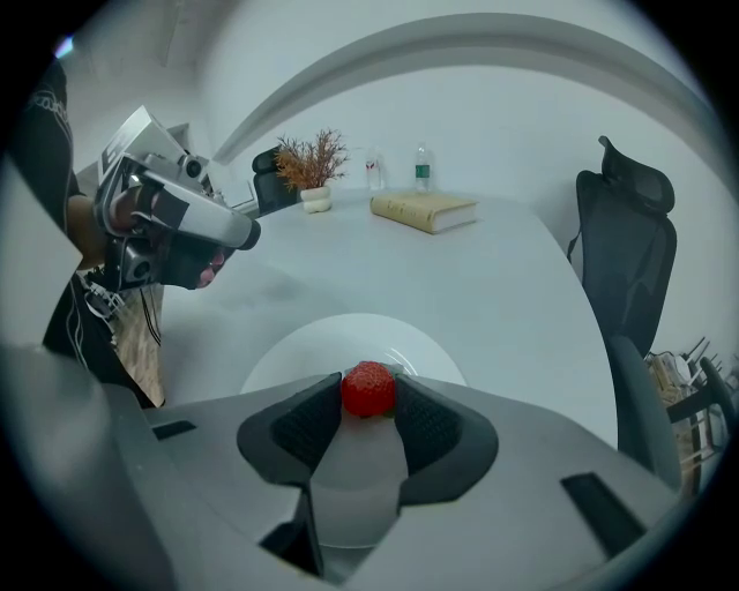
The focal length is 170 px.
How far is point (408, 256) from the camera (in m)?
0.249
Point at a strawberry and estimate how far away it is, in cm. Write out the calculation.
Position in the image: (367, 389)
Edge pixels: (368, 361), (368, 416)
Apparent size = 416 - 361 = 55 px
Actual size: about 2.8 cm
Depth = focal length * actual size / apparent size = 170 * 2.8 / 55 = 8.7 cm
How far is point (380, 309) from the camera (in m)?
0.171
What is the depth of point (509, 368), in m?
0.106
